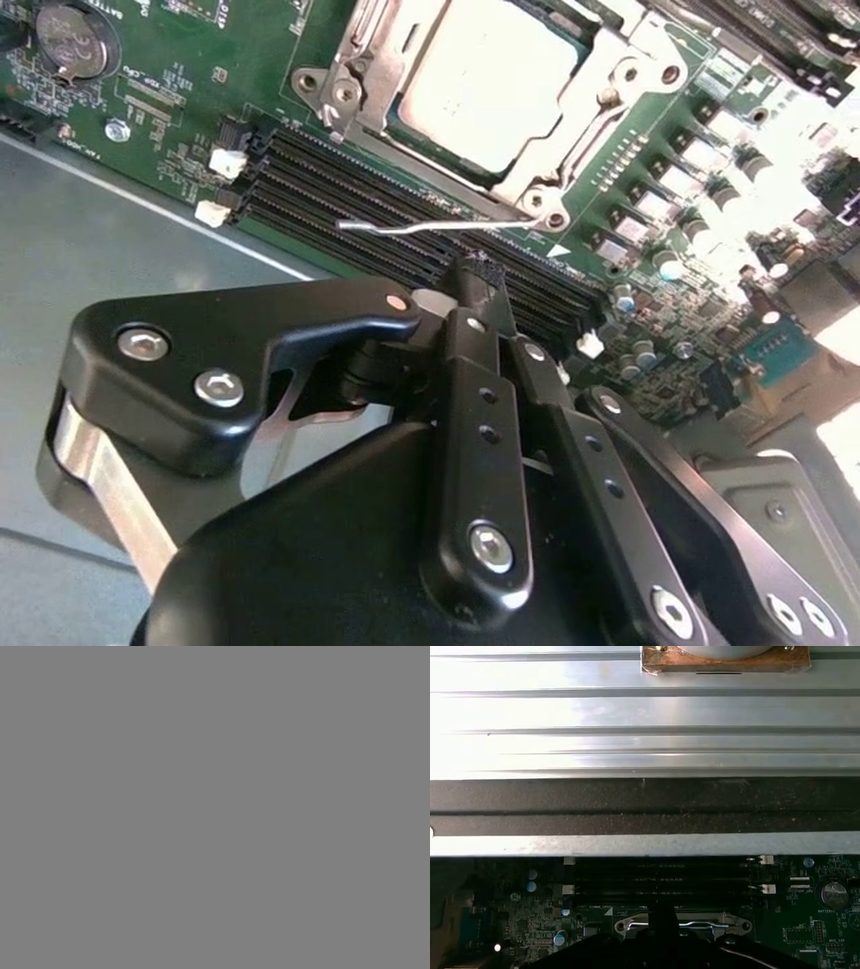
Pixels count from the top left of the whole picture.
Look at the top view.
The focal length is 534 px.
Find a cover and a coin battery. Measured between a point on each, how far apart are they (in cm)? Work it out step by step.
Cover: pixel (592, 115), depth ≈ 15.8 cm
Coin battery: pixel (69, 38), depth ≈ 15.6 cm
Gap in the image plane ≈ 15.7 cm
Depth gap = 15.8 - 15.6 = 0.2 cm
Distance = √(gap in the image plane² + depth gap²) = √(15.7² + 0.2²) = 15.7 cm
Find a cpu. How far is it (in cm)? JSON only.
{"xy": [490, 81], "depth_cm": 15.3}
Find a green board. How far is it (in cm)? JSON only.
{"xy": [162, 120], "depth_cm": 17.6}
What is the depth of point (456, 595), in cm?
6.1
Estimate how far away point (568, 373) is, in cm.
21.0
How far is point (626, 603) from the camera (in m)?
0.06
